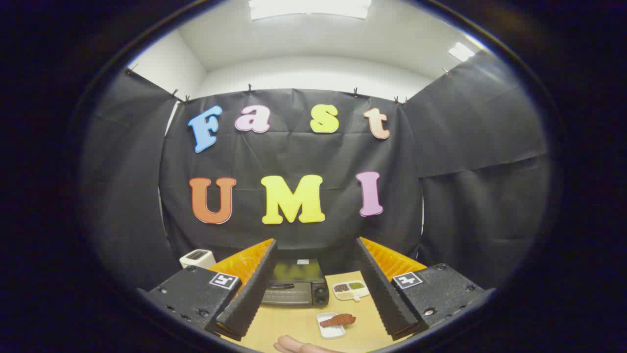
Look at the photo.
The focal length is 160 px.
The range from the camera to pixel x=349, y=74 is 123.1 cm.
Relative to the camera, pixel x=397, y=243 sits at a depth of 87.8 cm.
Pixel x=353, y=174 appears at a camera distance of 93.6 cm.
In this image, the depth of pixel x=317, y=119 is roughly 97.0 cm.
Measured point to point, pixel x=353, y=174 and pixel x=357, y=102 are 66.7 cm apart.
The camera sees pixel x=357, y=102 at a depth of 106.8 cm.
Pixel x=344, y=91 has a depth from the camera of 107.6 cm.
